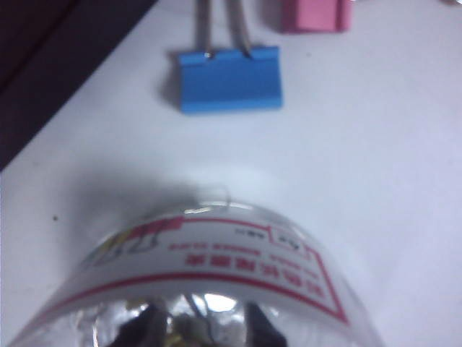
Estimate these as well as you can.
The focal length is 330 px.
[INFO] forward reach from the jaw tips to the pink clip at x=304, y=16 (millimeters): 16
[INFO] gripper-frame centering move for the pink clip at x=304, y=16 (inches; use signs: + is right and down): +0.9, -2.9
